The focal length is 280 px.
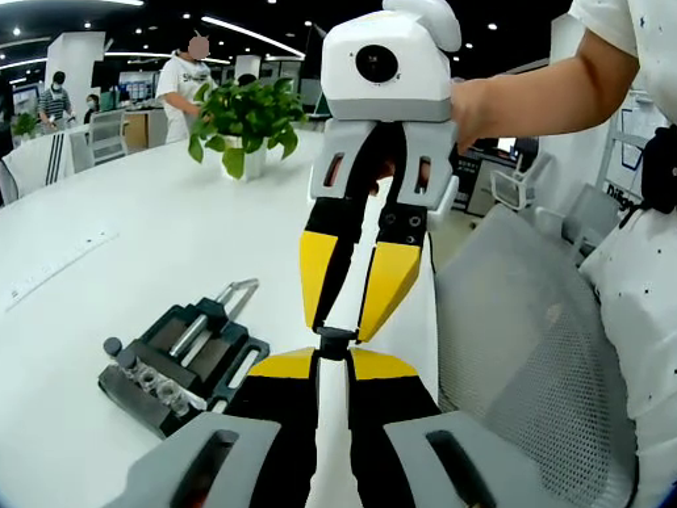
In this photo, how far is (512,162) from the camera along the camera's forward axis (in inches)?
99.96

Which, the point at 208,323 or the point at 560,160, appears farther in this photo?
the point at 560,160

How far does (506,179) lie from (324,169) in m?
2.596

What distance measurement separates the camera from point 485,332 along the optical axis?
0.287m

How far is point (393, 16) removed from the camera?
0.369ft

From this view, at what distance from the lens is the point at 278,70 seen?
15.068 ft

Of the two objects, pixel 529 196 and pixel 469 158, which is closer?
pixel 529 196

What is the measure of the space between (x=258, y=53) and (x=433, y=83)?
20.520 ft

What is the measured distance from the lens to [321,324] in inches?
5.46

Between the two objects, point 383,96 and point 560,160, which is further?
point 560,160

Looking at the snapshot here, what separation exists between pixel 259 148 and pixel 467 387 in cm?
71.6

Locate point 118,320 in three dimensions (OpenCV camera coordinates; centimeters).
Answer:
(-27.3, 9.1, 26.4)

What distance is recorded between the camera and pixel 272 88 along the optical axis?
62.9 cm

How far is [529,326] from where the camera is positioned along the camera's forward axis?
237 millimetres

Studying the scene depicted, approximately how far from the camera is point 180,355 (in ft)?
0.721

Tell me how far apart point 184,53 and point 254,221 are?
1.363 metres

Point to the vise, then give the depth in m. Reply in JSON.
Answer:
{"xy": [179, 365], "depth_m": 0.203}

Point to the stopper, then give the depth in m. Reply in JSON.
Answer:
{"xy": [333, 339], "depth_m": 0.129}

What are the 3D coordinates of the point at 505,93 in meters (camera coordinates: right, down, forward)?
(0.149, -0.136, 0.183)

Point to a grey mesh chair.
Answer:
(527, 320)
